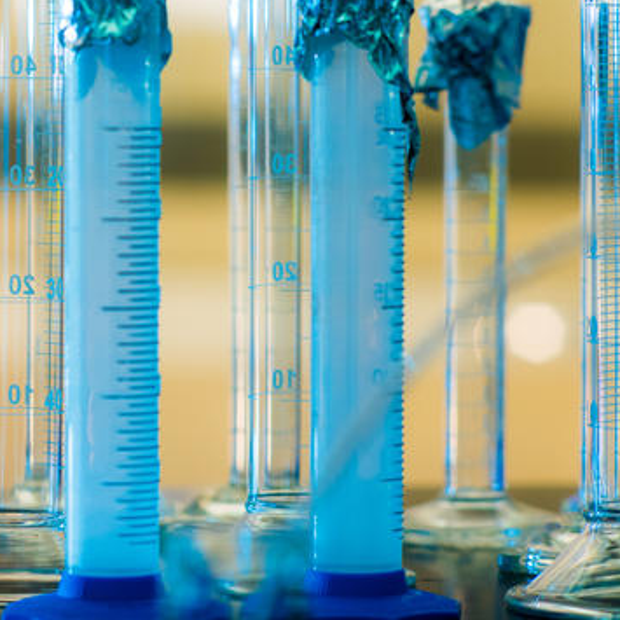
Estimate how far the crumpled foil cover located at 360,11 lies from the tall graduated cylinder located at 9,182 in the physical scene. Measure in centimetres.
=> 9.5 centimetres.
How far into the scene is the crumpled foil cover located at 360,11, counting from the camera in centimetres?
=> 60.6 centimetres.
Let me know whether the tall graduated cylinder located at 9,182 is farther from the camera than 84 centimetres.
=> Nope.
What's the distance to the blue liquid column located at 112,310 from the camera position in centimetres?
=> 59.8 centimetres.
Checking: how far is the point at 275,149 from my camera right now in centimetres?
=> 64.5 centimetres.
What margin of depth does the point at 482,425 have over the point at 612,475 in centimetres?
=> 10.9 centimetres.
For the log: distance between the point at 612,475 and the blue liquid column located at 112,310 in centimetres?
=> 12.3 centimetres.
